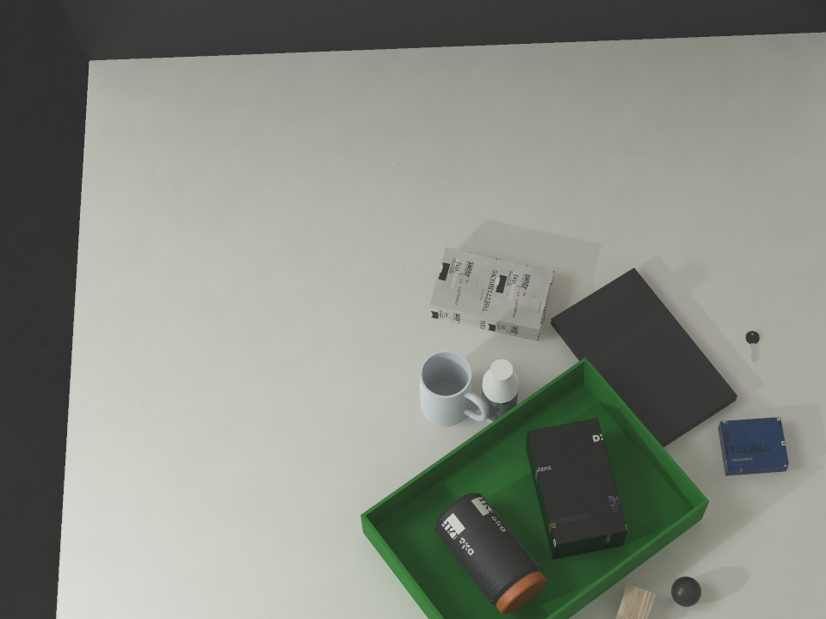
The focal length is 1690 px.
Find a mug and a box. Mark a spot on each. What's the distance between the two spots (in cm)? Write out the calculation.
Mug: pixel (448, 389), depth ~ 238.3 cm
Box: pixel (491, 294), depth ~ 240.6 cm
Difference across the image ~ 14.8 cm
Depth difference = 240.6 - 238.3 = 2.3 cm
Distance = sqrt(difference across the image**2 + depth difference**2) = sqrt(14.8**2 + 2.3**2) = 15.0 cm
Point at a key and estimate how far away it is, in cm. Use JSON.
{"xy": [753, 342], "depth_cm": 240.6}
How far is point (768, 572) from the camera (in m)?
2.26
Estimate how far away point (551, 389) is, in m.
2.32
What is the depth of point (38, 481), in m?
3.18
